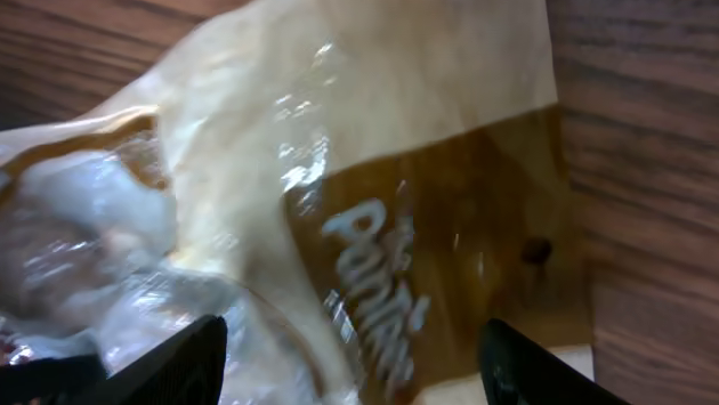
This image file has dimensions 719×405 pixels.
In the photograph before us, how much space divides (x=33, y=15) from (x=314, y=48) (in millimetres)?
98

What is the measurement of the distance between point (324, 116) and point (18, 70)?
116mm

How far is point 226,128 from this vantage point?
0.106 metres

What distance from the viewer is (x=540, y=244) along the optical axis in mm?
98

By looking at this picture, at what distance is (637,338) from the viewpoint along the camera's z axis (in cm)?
10.1

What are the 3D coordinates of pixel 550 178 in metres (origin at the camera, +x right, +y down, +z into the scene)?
(0.047, -0.006, 0.091)

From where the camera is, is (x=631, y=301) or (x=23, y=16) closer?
(x=631, y=301)

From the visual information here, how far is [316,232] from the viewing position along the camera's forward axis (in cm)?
10.8

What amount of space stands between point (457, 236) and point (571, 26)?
5.5cm

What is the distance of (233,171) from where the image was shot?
0.355 feet

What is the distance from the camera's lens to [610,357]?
105 millimetres

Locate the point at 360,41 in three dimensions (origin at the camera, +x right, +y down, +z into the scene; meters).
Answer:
(0.000, -0.040, 0.091)

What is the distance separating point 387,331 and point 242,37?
9.5 centimetres

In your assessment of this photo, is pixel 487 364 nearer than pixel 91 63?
Yes

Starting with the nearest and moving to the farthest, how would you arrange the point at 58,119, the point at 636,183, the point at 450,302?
the point at 636,183 < the point at 450,302 < the point at 58,119

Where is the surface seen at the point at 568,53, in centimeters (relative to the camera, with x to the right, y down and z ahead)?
(4.5, -3.2, 8.0)

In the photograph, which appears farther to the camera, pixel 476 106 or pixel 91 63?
pixel 91 63

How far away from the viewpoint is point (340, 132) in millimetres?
100

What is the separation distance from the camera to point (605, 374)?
108 millimetres

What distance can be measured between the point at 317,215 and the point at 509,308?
62 millimetres

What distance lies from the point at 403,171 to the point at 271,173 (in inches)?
1.49

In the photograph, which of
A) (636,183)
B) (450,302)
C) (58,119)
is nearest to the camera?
(636,183)

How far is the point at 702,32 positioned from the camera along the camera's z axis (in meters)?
0.072
